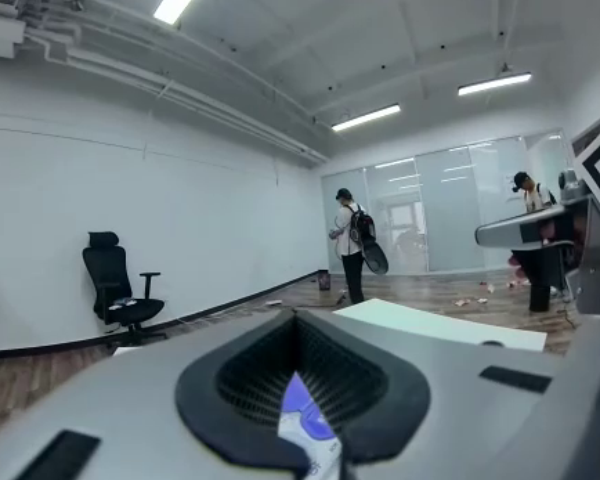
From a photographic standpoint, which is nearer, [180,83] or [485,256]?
[180,83]

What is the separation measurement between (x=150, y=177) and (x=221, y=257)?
1405 mm

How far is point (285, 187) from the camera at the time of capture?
4.035 m

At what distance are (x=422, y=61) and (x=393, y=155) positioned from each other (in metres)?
1.880

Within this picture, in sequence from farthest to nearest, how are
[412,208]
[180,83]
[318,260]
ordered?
[318,260] > [412,208] > [180,83]

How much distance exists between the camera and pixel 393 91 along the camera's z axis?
3.248m

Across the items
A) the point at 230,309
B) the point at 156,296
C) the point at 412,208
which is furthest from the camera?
the point at 412,208

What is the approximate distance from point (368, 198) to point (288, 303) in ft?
8.982

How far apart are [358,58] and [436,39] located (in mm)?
1282

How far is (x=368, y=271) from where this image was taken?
14.635ft

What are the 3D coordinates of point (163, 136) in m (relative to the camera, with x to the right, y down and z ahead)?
(-1.676, -1.234, 2.075)

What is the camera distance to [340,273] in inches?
192.91

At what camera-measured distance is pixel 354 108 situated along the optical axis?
381.8 centimetres

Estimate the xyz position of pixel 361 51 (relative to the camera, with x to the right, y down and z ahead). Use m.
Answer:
(0.979, -2.856, 2.386)

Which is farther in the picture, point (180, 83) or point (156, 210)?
point (156, 210)

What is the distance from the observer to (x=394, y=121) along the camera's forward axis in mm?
3755

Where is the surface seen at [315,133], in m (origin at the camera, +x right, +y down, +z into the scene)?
(0.359, -2.326, 4.191)

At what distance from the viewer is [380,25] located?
73.65 inches

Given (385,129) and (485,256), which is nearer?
(485,256)

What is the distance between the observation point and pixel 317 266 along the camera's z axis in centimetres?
490.4

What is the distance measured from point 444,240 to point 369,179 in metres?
1.945

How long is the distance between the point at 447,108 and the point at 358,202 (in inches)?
106.51

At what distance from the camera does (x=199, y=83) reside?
2.199 metres
